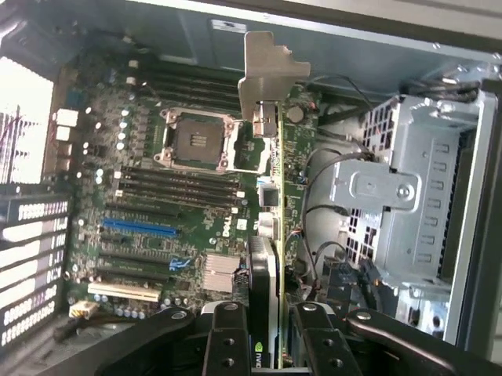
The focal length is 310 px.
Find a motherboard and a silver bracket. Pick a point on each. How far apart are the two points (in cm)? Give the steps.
Motherboard: pixel (171, 171), depth ≈ 38.1 cm
Silver bracket: pixel (365, 186), depth ≈ 31.1 cm
Difference across the image ≈ 21.4 cm
Depth difference = 38.1 - 31.1 = 7.0 cm
Total distance = sqrt(difference across the image^2 + depth difference^2) = sqrt(21.4^2 + 7.0^2) = 22.5 cm
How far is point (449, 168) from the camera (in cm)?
31.2
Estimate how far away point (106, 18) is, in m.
0.29
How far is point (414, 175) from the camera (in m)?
0.31
